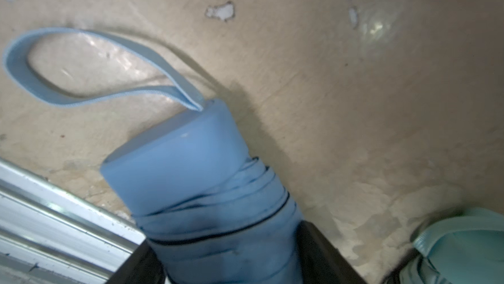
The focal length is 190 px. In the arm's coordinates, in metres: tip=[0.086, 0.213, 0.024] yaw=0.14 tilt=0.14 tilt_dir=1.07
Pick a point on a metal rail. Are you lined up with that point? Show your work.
Metal rail: pixel (24, 193)
Going straight down, the gripper lands at: (234, 210)
Error right in the image: about -0.109 m
Error up in the image: about 0.015 m
Image right, in the arm's axes = (cos(yaw), sin(yaw)) = (cos(0.14), sin(0.14)) = (0.990, 0.140)
Image up, in the arm's axes = (-sin(yaw), cos(yaw)) = (-0.140, 0.990)
Move = error right * image right + error up * image up = -0.109 * (0.990, 0.140) + 0.015 * (-0.140, 0.990) = (-0.110, 0.000) m
New position = tip + move = (0.086, 0.213) + (-0.110, 0.000) = (-0.024, 0.213) m
Length of the move = sqrt((-0.110)^2 + 0.000^2) = 0.110 m
Lined up (within 0.02 m)? 0.110 >= 0.02, so no
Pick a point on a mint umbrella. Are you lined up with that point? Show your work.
Mint umbrella: pixel (453, 252)
Going straight down, the gripper lands at: (234, 210)
Error right in the image: about 0.123 m
Error up in the image: about -0.018 m
Image right, in the arm's axes = (cos(yaw), sin(yaw)) = (cos(0.14), sin(0.14)) = (0.990, 0.140)
Image up, in the arm's axes = (-sin(yaw), cos(yaw)) = (-0.140, 0.990)
Move = error right * image right + error up * image up = 0.123 * (0.990, 0.140) + (-0.018) * (-0.140, 0.990) = (0.124, -0.001) m
New position = tip + move = (0.086, 0.213) + (0.124, -0.001) = (0.210, 0.212) m
Length of the move = sqrt(0.124^2 + (-0.001)^2) = 0.124 m
Lined up (within 0.02 m)? 0.124 >= 0.02, so no
